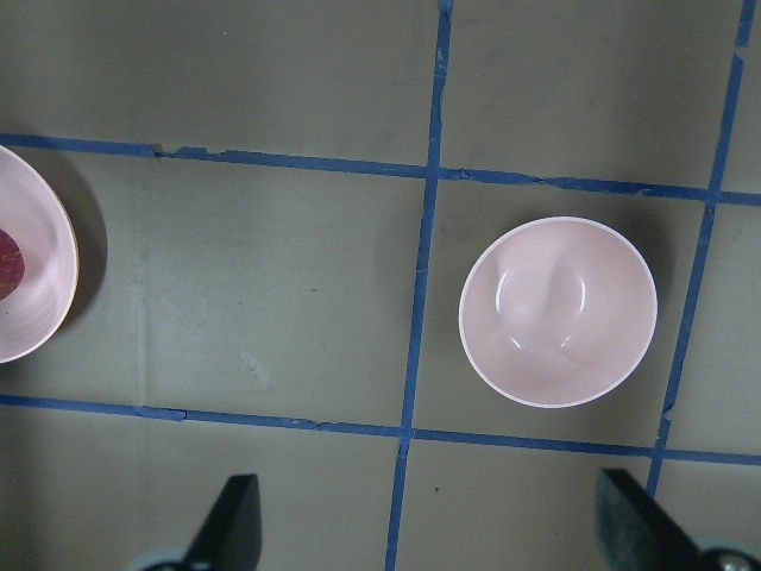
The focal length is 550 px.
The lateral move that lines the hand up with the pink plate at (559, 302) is 14.1 cm right.
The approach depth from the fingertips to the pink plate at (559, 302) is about 32.2 cm.
